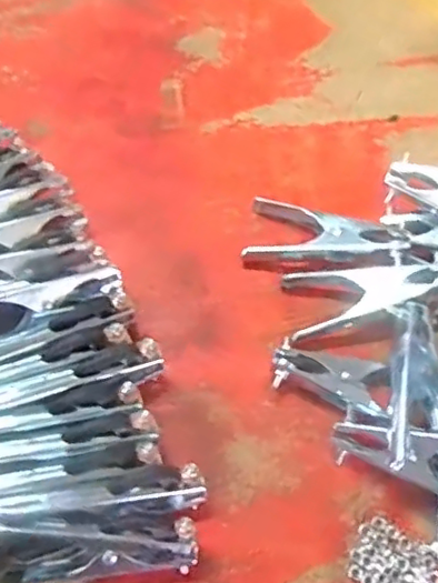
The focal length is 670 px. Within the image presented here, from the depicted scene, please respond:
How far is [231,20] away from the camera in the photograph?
2.346 feet

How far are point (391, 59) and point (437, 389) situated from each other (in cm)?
36.2

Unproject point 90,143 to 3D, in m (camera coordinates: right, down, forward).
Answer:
(-0.120, -0.137, 0.640)

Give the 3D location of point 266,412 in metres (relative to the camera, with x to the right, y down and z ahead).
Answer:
(0.037, 0.094, 0.517)

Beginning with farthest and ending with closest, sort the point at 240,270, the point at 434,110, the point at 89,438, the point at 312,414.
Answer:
the point at 434,110 > the point at 240,270 > the point at 312,414 > the point at 89,438

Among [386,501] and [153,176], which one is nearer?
[386,501]

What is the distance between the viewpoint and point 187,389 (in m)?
0.522

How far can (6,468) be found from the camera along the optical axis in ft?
1.461

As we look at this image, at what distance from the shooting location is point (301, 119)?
0.658 meters

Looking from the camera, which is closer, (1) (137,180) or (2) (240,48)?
(1) (137,180)

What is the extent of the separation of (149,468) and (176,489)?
0.078 feet

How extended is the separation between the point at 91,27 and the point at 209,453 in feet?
1.479

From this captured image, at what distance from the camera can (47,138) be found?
2.103ft

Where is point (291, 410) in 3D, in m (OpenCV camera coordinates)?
(0.057, 0.093, 0.520)

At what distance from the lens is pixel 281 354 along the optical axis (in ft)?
1.699

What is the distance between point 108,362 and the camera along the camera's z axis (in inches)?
19.40

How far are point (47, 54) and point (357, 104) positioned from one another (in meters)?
0.308

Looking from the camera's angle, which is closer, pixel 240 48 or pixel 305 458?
pixel 305 458

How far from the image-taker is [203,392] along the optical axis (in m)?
0.523

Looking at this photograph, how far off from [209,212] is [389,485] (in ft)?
0.920

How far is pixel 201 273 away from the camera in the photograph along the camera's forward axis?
577 mm

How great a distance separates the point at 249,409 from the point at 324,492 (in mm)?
84

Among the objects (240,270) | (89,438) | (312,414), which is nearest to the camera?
(89,438)
